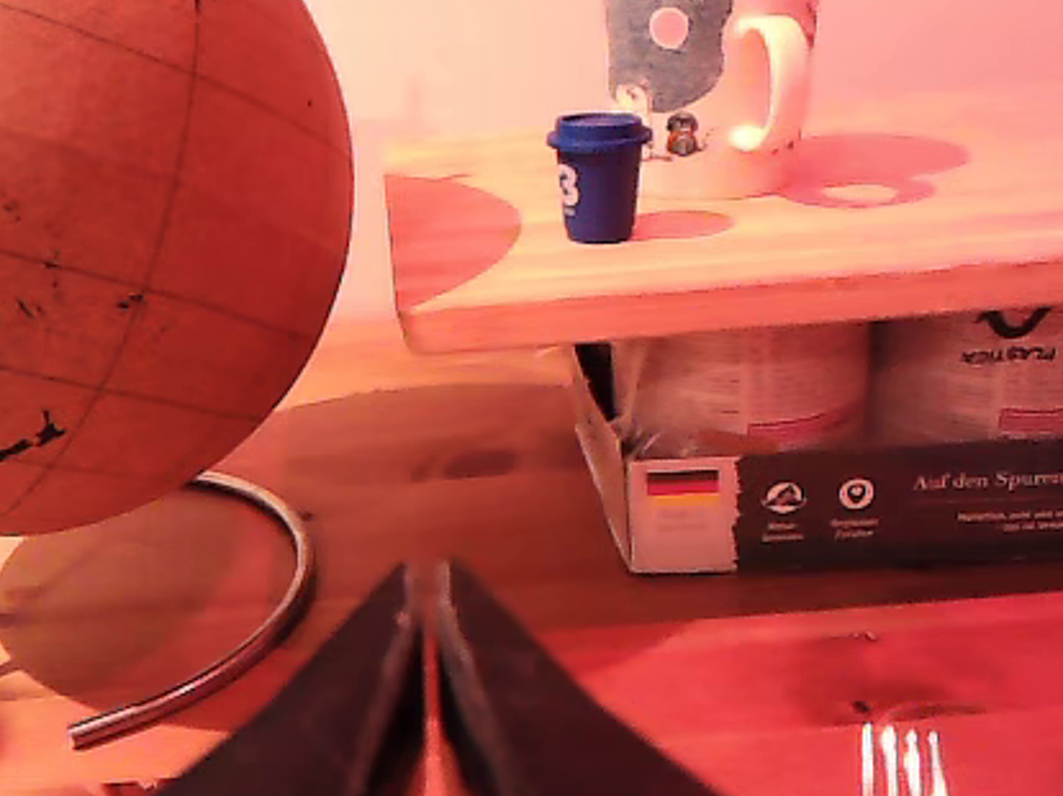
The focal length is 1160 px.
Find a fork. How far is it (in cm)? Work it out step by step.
Location: (915, 794)
Edge pixels: (861, 775), (943, 775)
Size in the image = 943 - 861 = 82 px
Actual size ≈ 2.4 cm
Distance from the camera = focal length · actual size / size in the image = 1160 · 2.4 / 82 = 34.0 cm
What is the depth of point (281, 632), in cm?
47.8
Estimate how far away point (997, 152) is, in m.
0.499
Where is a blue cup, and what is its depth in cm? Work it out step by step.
Location: (602, 145)
Edge pixels: (599, 114), (599, 242)
Size in the image = 242 - 114 = 128 px
Actual size ≈ 5.0 cm
Distance from the camera = focal length · actual size / size in the image = 1160 · 5.0 / 128 = 45.3 cm
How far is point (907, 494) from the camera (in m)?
0.444
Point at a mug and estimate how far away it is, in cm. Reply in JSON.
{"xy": [709, 42], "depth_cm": 45.5}
